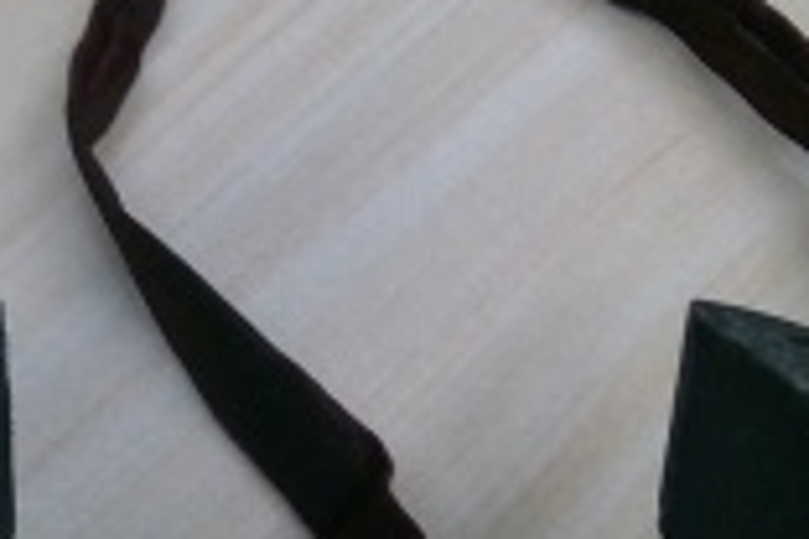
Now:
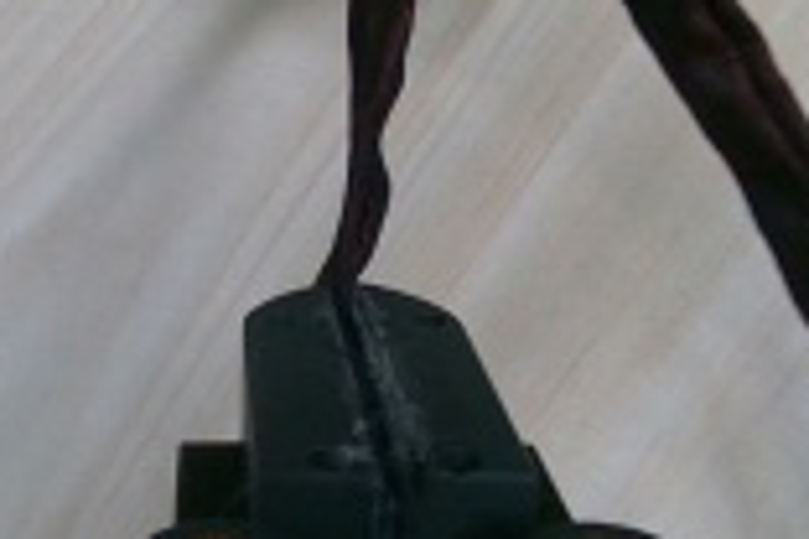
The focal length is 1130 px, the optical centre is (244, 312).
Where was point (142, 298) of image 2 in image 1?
[171, 14]
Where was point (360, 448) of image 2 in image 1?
on the gripper
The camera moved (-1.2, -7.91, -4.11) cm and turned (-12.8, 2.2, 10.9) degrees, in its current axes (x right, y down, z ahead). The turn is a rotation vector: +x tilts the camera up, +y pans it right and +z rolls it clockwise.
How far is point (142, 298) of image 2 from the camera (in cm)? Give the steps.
In image 1: (171, 14)
Lens distortion: small
Corrected for the turn = (171, 14) rotated by (12.8, -2.2, -10.9) degrees = (33, -252)
Parallax in y = -252 − 298 = -550 px
Pixels from centre = -252 − 312 = -564 px
Depth = (focal length × move down − pixels from centre × move ahead) ÷ parallax = (1130 × (-7.91) − (-564) × (-4.11)) ÷ (-550) = (-8938.3 − 2318.04) ÷ (-550) = -11256.34 ÷ (-550) = 20.5 cm
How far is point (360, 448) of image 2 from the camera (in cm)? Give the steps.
In image 1: it moves with the camera, so can't triangulate
Depth ≈ 8.7 cm
